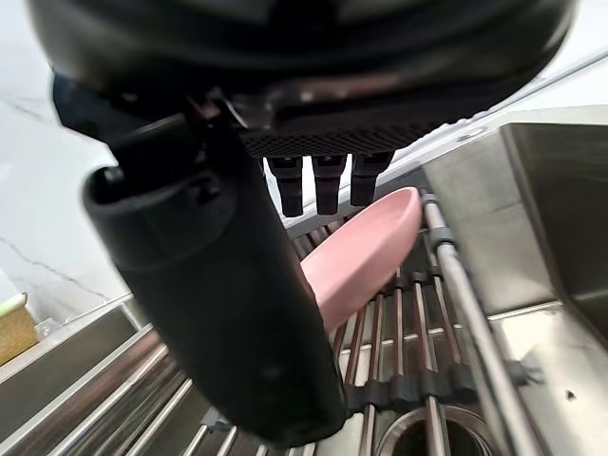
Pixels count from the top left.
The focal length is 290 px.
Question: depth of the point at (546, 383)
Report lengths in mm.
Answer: roughly 246 mm

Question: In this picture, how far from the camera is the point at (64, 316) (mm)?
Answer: roughly 884 mm

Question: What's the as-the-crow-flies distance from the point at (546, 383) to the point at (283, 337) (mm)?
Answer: roughly 301 mm

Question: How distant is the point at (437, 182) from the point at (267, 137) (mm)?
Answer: roughly 288 mm

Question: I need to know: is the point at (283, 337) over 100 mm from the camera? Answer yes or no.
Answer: no

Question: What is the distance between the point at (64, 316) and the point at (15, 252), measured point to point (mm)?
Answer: roughly 235 mm

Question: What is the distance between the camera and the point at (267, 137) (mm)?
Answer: roughly 62 mm

